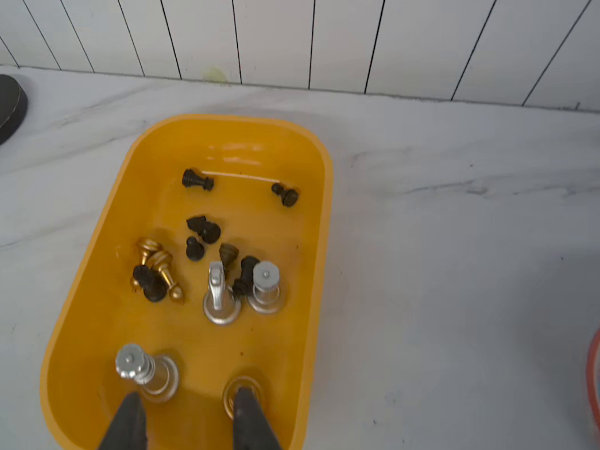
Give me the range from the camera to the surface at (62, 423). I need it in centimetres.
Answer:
21.3 centimetres
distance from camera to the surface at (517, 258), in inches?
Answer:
13.6 inches
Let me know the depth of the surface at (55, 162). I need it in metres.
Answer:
0.373 metres
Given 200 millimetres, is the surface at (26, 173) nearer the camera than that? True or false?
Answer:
false
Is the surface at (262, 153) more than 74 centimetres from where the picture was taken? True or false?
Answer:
false
